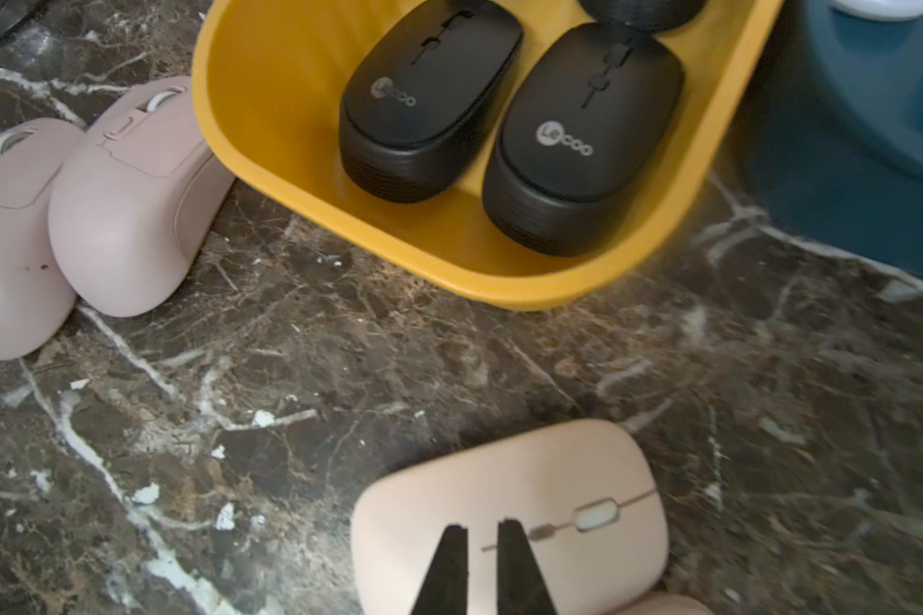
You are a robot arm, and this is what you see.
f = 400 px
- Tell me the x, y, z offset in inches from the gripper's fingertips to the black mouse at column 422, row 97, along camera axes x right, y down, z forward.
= (-0.9, -5.1, 2.4)
